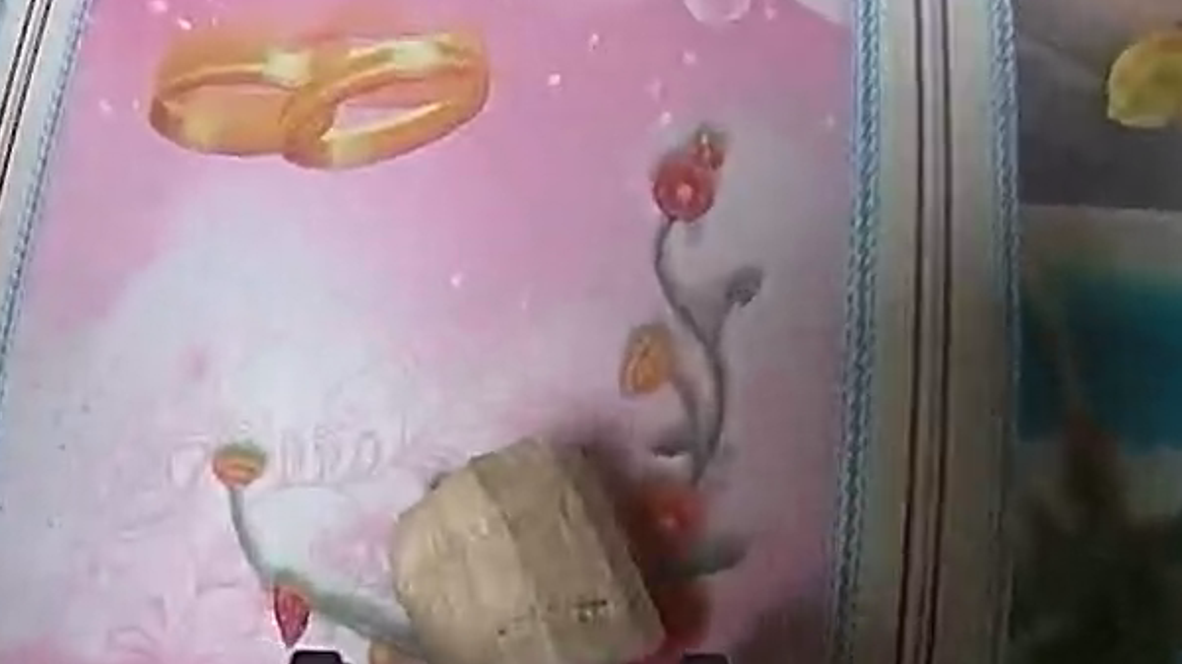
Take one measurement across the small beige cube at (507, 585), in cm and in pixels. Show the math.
True span: about 2.5 cm
Edge pixels: (413, 630), (620, 532)
Apparent span = sqrt((620 - 413)^2 + (630 - 532)^2) = 229 px
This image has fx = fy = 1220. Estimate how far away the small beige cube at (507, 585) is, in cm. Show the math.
Depth = focal length * true span / apparent span = 1220 * 2.5 / 229 = 13.3 cm
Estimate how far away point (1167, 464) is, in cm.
13.5
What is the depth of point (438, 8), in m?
0.17
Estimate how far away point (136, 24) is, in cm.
18.7
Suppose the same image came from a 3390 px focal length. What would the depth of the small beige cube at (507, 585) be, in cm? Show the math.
Depth = focal length * true span / apparent span = 3390 * 2.5 / 229 = 37.0 cm
